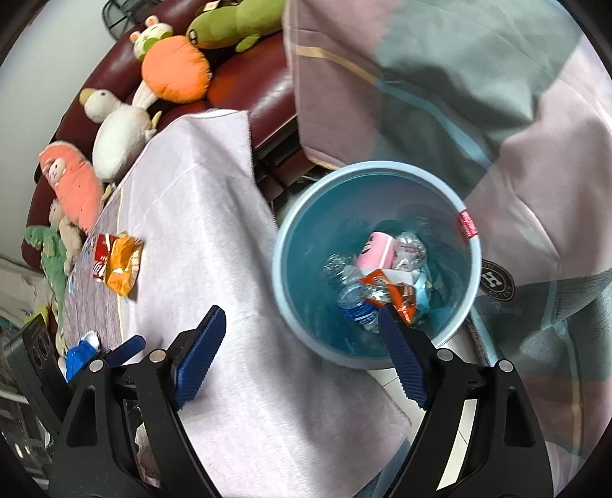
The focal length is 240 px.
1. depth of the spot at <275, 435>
15.9 cm.
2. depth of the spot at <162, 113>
67.4 cm.
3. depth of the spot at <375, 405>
21.9 cm.
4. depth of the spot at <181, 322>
23.5 cm.
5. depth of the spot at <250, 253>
27.9 cm.
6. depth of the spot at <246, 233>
30.2 cm.
